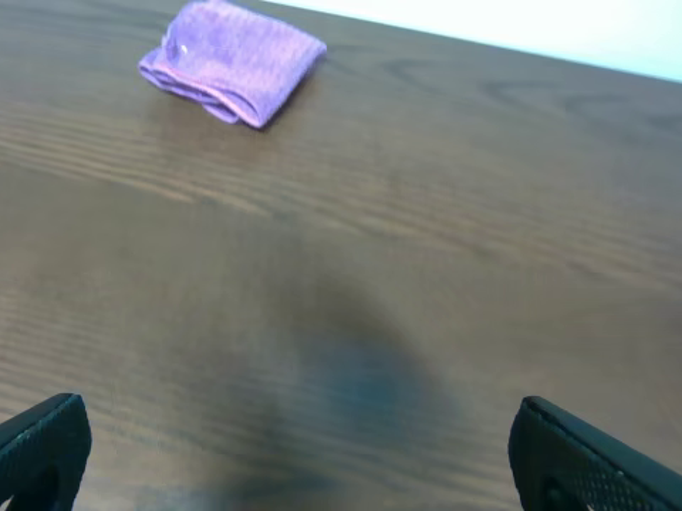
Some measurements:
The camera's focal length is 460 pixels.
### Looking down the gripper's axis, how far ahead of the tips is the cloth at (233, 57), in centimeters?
38.4 centimeters along the approach axis.

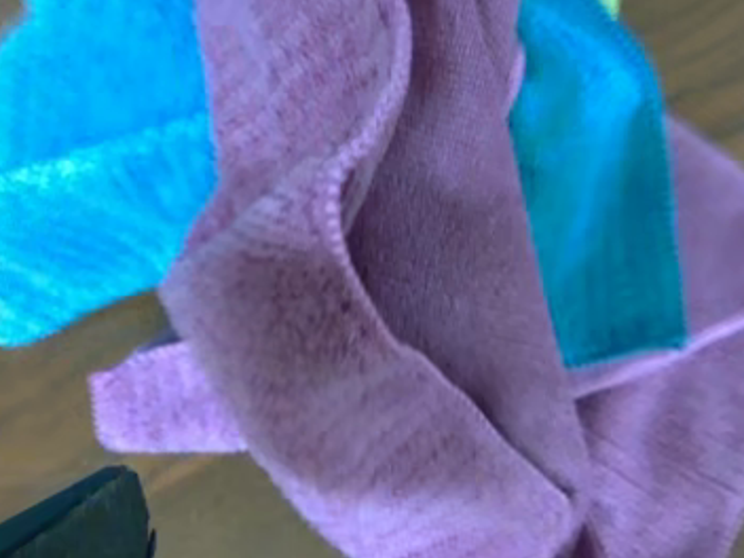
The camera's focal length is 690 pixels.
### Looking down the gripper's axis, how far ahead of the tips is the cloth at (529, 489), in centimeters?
7.3 centimeters along the approach axis.

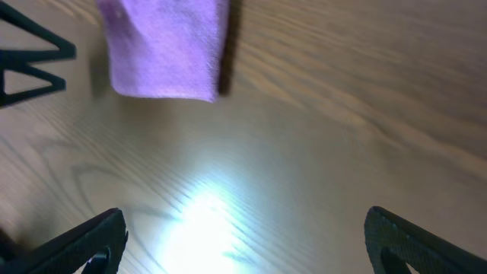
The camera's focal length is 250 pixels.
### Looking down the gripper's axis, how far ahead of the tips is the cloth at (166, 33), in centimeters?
23.1 centimeters along the approach axis.

